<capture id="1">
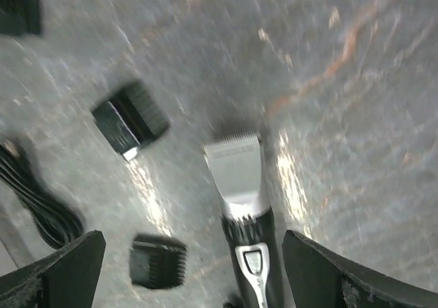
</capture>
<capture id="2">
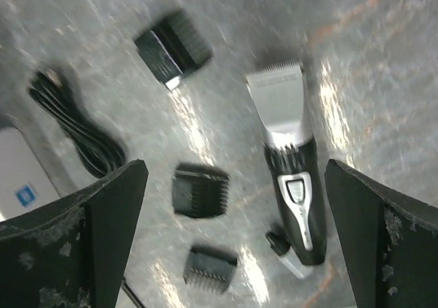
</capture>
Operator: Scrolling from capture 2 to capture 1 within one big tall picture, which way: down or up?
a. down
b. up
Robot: b.
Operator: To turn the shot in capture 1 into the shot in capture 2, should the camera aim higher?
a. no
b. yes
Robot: a.
